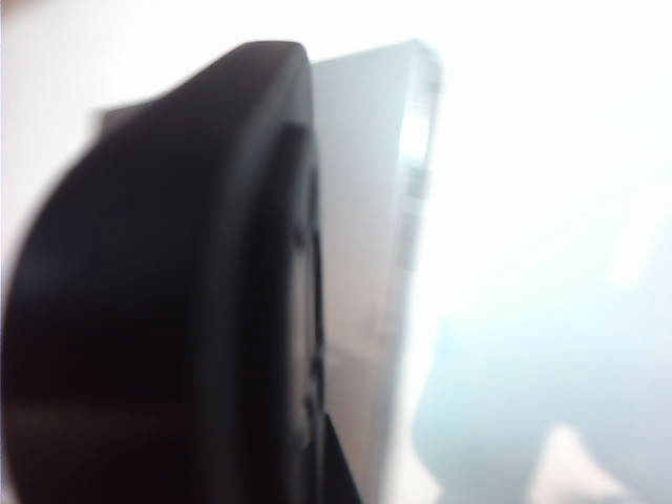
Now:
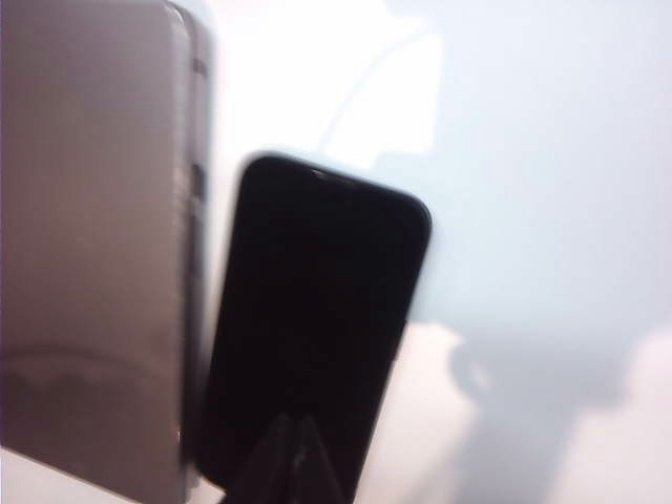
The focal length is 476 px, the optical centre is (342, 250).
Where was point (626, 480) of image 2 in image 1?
out of view
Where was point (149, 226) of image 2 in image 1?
[367, 221]
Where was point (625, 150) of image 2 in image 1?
out of view
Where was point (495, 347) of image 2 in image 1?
out of view
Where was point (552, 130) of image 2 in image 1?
out of view
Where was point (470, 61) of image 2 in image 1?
out of view
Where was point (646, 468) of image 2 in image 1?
out of view
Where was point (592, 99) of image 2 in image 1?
out of view
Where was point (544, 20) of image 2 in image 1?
out of view
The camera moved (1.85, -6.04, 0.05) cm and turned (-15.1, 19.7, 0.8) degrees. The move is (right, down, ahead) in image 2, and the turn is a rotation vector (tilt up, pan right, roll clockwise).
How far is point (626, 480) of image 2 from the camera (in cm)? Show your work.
Same point in image 1: out of view, so can't triangulate
Depth by eye ≈ 18.1 cm
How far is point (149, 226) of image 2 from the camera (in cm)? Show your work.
Same point in image 1: (367, 221)
Lens distortion: small
Without the rotation = (367, 221) rotated by (15.1, -19.7, -0.8) degrees = (194, 85)
Shift in y = 85 − 226 = -141 px
Pixels from centre = 85 − 250 = -165 px
Depth = (focal length × move down − pixels from centre × move ahead) ÷ shift = (476 × (-6.04) − (-165) × 0.05) ÷ (-141) = (-2875.04 − (-8.25)) ÷ (-141) = -2866.79 ÷ (-141) = 20.3 cm
